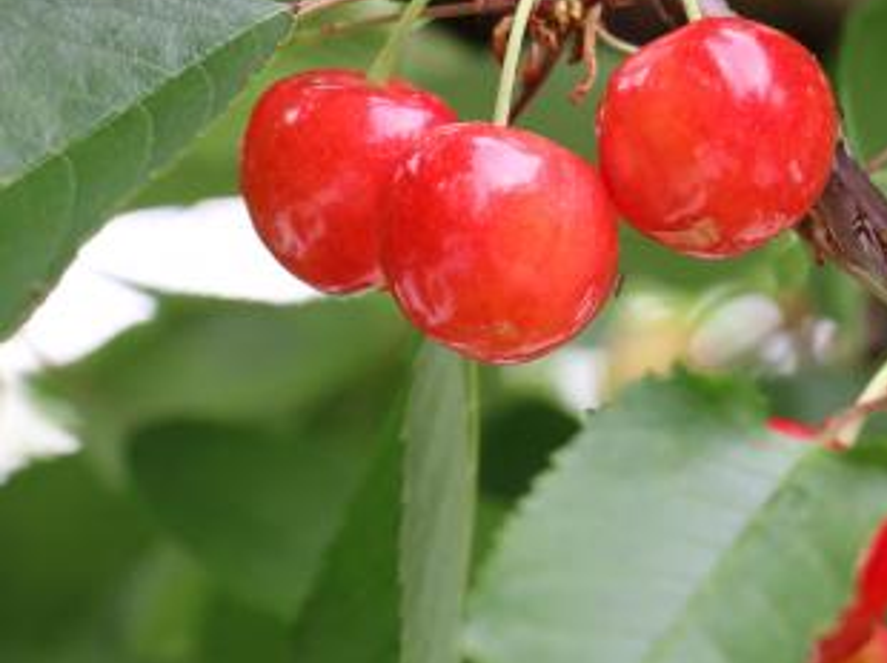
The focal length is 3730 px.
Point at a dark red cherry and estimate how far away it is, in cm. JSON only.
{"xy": [499, 241], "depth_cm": 36.1}
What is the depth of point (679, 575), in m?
0.316
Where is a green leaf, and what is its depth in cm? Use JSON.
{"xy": [656, 630], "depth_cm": 31.1}
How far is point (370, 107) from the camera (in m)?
0.385
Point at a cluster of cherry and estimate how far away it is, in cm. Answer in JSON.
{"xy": [533, 195], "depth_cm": 36.4}
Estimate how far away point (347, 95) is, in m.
0.385
